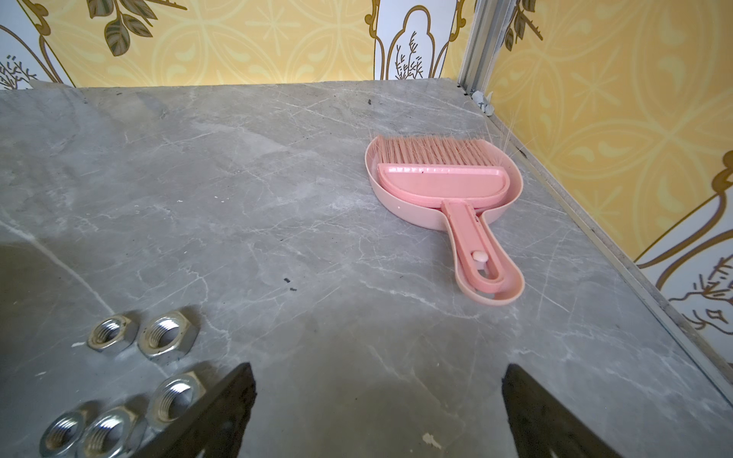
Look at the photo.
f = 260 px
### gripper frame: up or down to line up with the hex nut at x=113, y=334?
down

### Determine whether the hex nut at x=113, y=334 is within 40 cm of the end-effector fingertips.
yes

